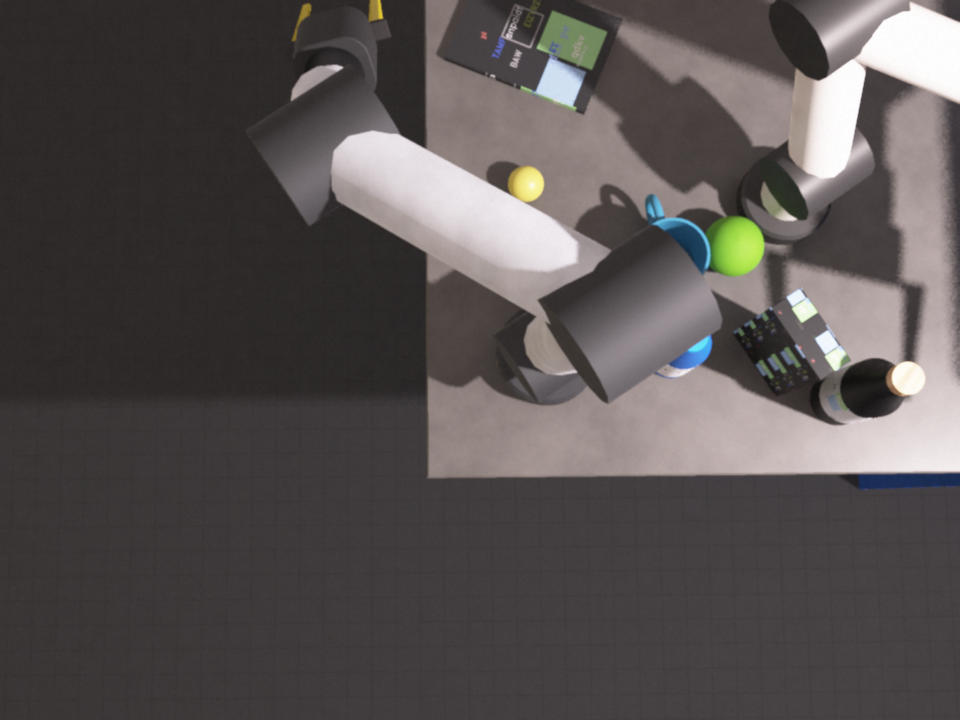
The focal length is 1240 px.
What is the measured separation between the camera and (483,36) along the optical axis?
141.9 cm

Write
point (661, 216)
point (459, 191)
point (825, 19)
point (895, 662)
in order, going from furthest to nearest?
point (895, 662) → point (661, 216) → point (825, 19) → point (459, 191)

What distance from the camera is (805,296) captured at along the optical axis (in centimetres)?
121.3

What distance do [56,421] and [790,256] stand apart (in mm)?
1484

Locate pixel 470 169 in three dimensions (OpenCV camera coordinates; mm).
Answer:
(-11, -217, 1412)

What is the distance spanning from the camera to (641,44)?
1.430 m

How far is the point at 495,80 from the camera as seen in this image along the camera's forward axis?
1.424 meters

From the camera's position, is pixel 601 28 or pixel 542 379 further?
pixel 601 28

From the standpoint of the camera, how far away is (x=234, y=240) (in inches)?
92.93

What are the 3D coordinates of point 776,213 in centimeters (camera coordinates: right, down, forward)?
(32.5, -16.0, 135.8)

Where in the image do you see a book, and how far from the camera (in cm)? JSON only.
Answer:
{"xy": [536, 46], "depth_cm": 141.7}

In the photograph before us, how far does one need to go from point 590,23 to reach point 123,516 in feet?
4.462

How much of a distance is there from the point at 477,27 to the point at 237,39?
1.118 meters

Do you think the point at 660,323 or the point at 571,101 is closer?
the point at 660,323

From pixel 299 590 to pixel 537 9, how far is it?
1.260 m

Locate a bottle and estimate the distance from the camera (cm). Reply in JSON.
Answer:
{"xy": [864, 391], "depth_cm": 122.1}

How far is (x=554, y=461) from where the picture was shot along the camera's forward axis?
4.509ft

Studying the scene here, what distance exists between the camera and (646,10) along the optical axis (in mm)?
1434

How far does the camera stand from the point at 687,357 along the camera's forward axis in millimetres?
1263
